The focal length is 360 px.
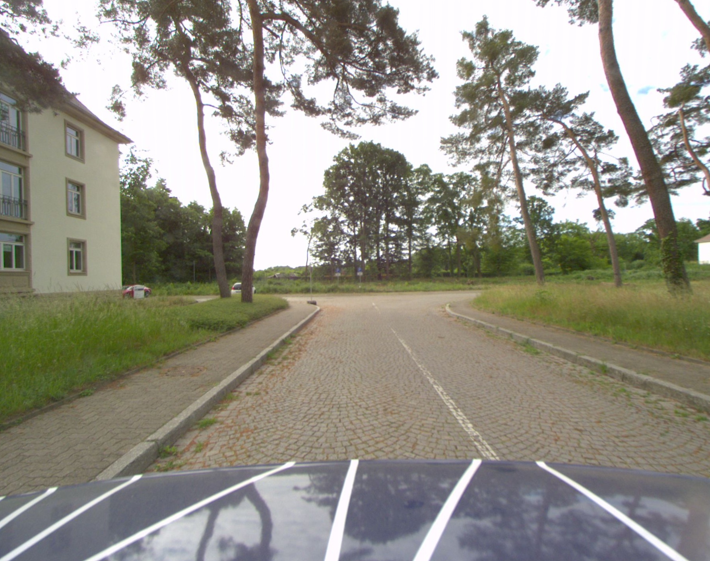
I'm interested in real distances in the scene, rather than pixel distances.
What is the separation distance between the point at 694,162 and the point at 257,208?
42119 mm

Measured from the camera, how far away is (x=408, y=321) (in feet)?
46.6

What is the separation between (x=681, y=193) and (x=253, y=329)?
45927mm

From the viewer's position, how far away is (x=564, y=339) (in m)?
9.03

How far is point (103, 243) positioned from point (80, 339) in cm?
2264

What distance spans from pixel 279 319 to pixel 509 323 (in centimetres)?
883

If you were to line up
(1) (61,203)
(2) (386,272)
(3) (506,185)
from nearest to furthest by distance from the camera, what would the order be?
1. (1) (61,203)
2. (3) (506,185)
3. (2) (386,272)

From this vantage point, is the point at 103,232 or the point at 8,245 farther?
the point at 103,232

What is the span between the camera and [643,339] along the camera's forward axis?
24.6 ft

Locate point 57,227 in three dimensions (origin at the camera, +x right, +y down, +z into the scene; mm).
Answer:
(-16838, -3003, 20576)

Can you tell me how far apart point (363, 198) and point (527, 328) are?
59.7m

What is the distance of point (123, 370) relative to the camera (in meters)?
5.81

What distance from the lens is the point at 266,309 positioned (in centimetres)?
1560

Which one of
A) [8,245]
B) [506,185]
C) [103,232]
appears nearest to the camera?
[8,245]

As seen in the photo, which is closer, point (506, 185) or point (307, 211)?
point (506, 185)

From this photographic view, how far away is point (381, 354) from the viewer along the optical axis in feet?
26.6

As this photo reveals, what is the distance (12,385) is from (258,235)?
1225 cm

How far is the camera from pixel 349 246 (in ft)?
258

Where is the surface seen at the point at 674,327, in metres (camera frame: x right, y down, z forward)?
(6.36, 0.93, 7.18)

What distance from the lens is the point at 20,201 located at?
18442 mm

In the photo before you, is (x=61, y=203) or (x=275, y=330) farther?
(x=61, y=203)

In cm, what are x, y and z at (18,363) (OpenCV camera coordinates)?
(-452, 112, 489)

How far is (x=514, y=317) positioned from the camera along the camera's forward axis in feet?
42.3
